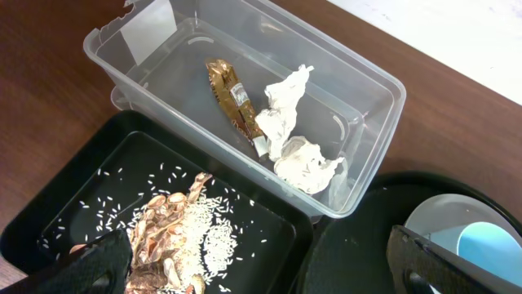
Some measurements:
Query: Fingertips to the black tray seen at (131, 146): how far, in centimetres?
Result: ~29.2 cm
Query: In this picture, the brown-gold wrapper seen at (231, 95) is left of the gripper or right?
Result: left
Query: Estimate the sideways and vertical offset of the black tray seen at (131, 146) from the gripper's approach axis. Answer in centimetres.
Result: left 16.4 cm and down 7.4 cm
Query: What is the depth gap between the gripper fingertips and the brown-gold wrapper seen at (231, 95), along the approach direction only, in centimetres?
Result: ~28.3 cm
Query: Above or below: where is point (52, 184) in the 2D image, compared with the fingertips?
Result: above
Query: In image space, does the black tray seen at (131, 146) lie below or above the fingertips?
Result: above
